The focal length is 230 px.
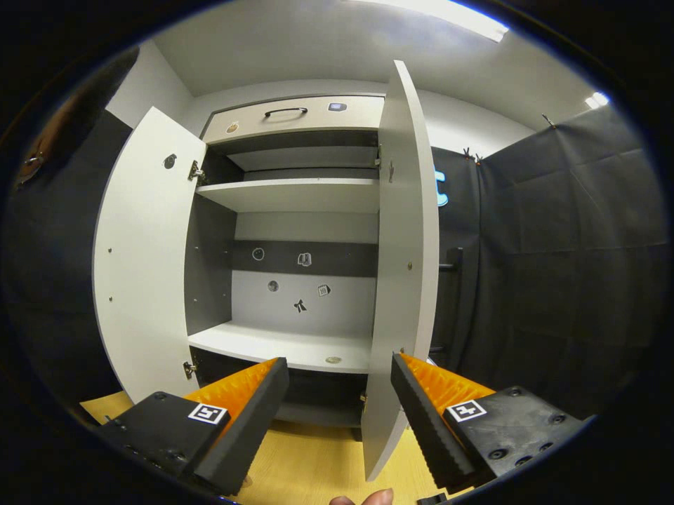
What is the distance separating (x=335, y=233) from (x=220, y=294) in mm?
460

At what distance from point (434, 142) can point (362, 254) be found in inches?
43.34

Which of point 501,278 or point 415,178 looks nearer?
point 415,178

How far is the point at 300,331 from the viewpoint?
0.704m

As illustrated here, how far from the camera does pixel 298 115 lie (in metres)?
0.484

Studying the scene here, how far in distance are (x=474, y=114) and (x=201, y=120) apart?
2.503 meters

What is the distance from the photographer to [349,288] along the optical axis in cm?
74.2

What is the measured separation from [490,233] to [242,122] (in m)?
1.271

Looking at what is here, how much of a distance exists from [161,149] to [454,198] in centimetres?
133.0

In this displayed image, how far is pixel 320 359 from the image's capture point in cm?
48.4

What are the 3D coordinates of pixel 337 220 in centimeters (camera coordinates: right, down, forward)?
(0.1, -12.4, 76.0)

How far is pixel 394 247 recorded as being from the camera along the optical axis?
30.0 centimetres

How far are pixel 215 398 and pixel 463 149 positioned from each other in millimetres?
1722

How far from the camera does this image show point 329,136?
1.683 ft

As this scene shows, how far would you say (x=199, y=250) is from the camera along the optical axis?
21.67 inches

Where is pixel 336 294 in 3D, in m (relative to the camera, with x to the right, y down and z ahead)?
(-0.001, 0.159, 0.743)

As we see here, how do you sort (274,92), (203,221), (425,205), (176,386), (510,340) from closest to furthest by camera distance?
(425,205) → (176,386) → (203,221) → (510,340) → (274,92)

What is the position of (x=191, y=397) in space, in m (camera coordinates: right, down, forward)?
(-0.071, 0.079, 0.070)

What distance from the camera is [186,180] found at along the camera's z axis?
17.23 inches

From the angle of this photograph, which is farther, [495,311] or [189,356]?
[495,311]

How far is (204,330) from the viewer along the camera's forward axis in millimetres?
567

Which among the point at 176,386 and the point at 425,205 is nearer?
the point at 425,205

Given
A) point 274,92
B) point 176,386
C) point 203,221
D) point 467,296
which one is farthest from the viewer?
point 274,92
